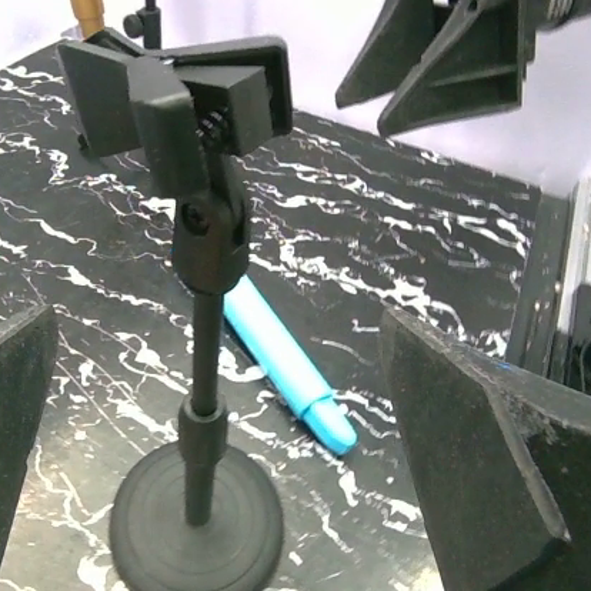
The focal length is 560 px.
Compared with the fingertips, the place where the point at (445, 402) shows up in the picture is lower.
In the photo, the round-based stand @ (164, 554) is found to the left of the gripper.
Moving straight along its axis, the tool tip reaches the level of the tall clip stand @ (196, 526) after 1.0 centimeters.
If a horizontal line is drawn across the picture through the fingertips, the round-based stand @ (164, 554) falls below it.
